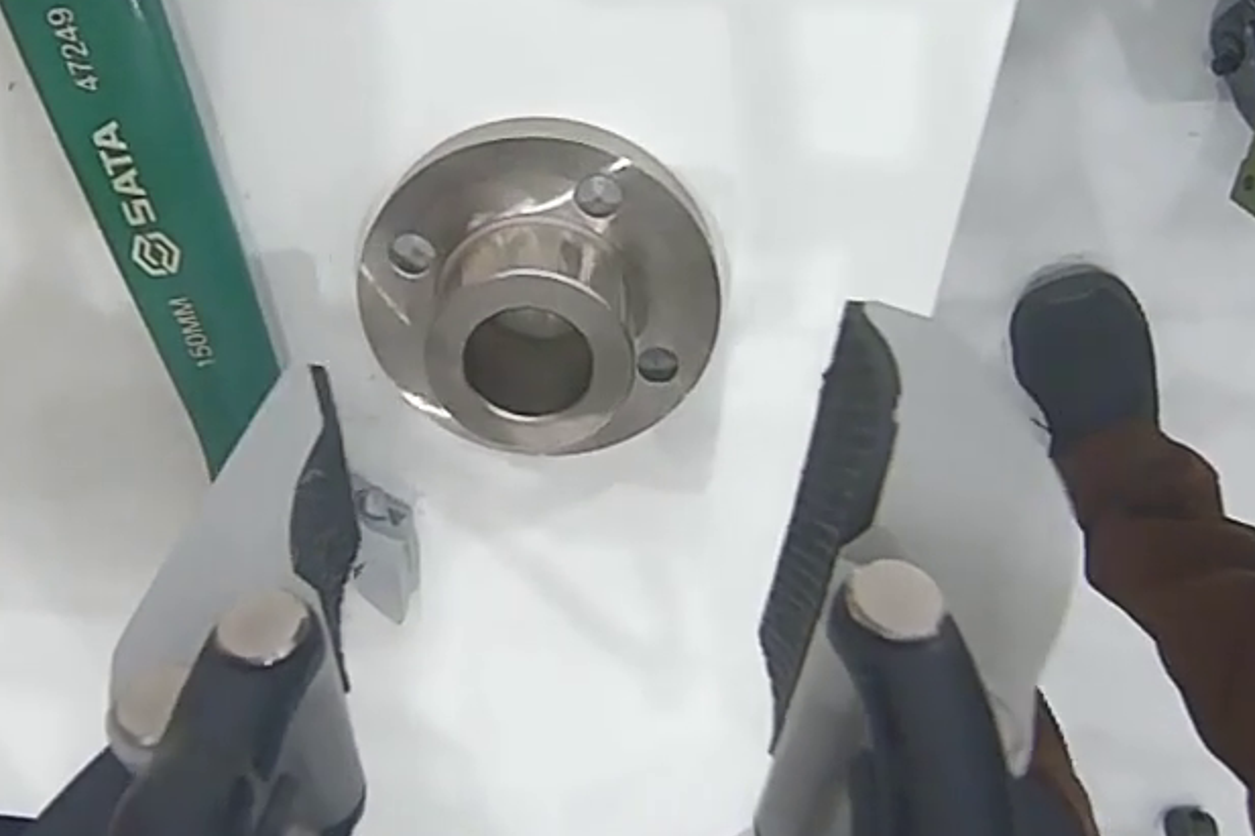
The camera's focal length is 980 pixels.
What's the round steel flange @ x=542, y=279's width? Tell me briefly.
Answer:
The round steel flange @ x=542, y=279: about 5.6 centimeters.
How far does the camera sit from the round steel flange @ x=542, y=279? Answer in a sentence.
Answer:
The camera is 13.8 centimeters from the round steel flange @ x=542, y=279.
Give me the range from the camera to the green-handled wrench @ x=100, y=108. Tell me briefly.
Answer:
13.6 centimeters.
